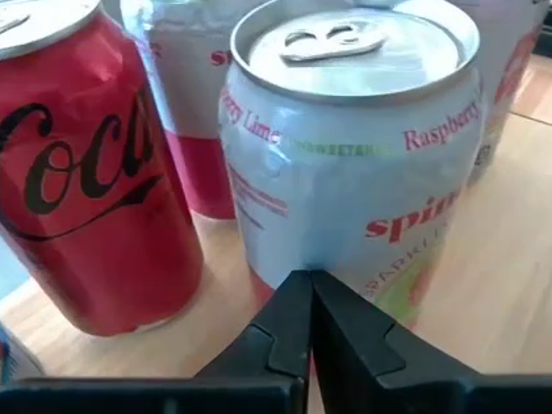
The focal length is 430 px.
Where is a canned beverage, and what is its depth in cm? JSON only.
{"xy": [352, 107], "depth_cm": 8.3}
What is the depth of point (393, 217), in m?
0.095
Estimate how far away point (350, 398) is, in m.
0.070
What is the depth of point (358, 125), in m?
0.083
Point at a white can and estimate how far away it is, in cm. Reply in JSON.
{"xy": [504, 1], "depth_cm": 15.6}
